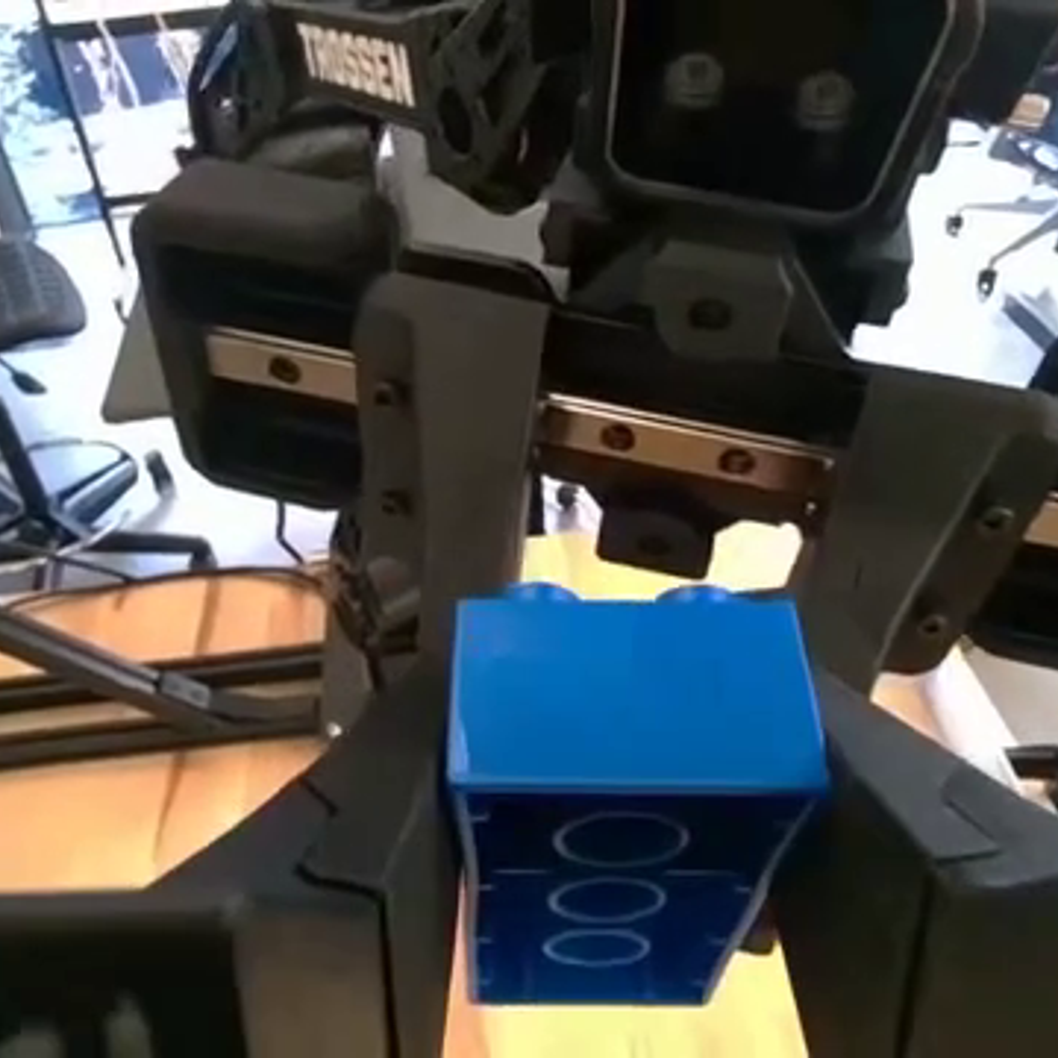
Looking at the blue block at column 639, row 777, how wide is it?
Approximately 3.0 centimeters.
